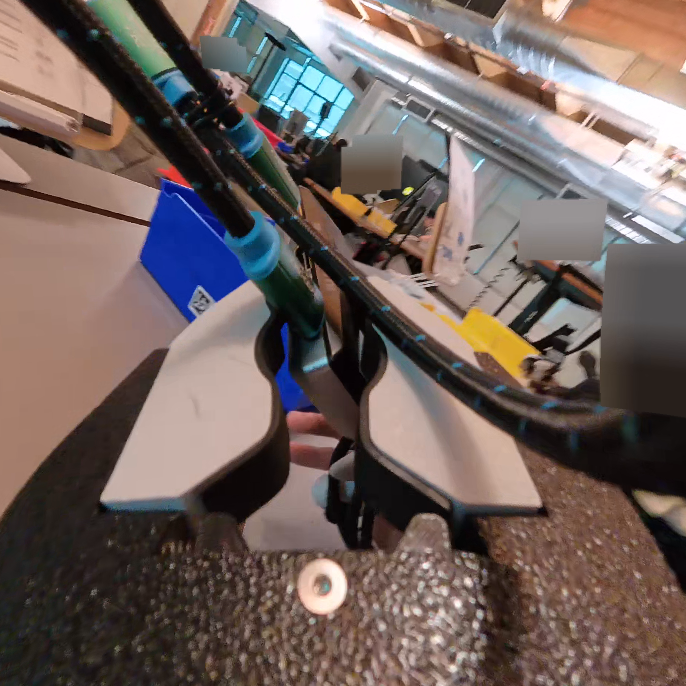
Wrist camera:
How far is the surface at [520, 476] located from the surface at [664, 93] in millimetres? about 4086 millimeters
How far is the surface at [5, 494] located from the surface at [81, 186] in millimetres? about 484 millimeters
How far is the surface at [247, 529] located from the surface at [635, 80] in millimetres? about 4067 millimeters
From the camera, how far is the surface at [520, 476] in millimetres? about 70 millimeters
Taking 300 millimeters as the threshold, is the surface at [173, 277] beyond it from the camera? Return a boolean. true
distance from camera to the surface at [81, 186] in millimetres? about 531 millimeters
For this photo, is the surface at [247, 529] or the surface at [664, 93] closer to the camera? the surface at [247, 529]
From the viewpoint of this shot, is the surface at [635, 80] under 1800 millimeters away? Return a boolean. false
